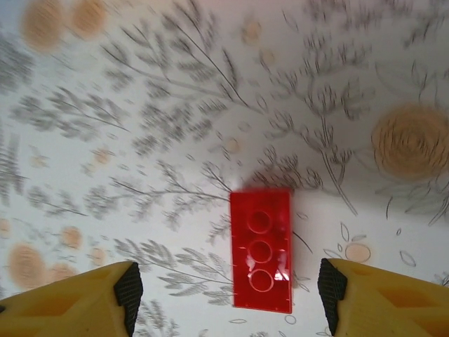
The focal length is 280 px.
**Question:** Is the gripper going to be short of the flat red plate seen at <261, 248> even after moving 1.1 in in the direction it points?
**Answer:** Yes

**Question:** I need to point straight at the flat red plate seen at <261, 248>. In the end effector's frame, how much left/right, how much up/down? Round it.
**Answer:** 2 cm right and 3 cm down

